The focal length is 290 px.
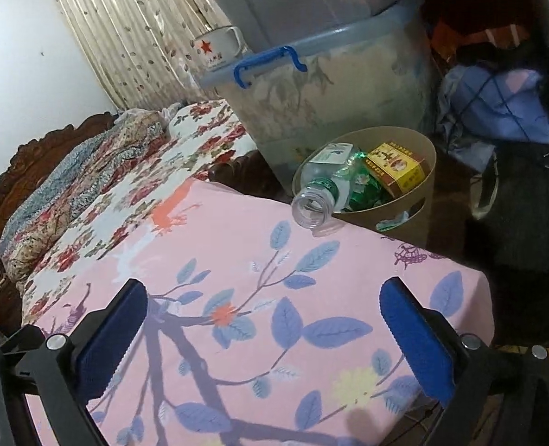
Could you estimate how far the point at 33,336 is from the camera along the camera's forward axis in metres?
0.11

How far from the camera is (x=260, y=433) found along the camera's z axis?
0.17m

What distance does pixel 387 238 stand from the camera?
254mm

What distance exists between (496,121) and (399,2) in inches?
13.68

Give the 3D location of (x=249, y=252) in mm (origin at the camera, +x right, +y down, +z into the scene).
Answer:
(-29, 35, 336)

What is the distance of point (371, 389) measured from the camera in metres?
0.17

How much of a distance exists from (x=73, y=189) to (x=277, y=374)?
1794mm

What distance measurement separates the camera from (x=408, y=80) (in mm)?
428

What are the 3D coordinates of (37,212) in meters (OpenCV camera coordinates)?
(-1.586, -0.041, 1.430)

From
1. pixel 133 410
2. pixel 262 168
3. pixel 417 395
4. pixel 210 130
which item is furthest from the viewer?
pixel 210 130

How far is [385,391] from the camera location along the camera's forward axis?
159 millimetres

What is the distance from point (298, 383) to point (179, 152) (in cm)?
117.5

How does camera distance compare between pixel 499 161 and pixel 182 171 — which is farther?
pixel 182 171

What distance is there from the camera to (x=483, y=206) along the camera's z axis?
1.615ft

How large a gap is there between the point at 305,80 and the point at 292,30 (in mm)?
127

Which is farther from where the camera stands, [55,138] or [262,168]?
[55,138]

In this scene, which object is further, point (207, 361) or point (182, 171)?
point (182, 171)

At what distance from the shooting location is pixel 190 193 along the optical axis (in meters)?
0.57

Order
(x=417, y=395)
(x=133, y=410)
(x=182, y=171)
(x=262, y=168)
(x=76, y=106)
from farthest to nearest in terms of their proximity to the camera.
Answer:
1. (x=76, y=106)
2. (x=182, y=171)
3. (x=262, y=168)
4. (x=133, y=410)
5. (x=417, y=395)

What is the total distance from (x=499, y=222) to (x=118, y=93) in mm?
2649

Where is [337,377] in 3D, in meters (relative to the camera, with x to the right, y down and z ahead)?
(0.046, 0.113, 0.184)

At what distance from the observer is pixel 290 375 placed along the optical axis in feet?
0.66

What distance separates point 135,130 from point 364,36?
150.3 cm
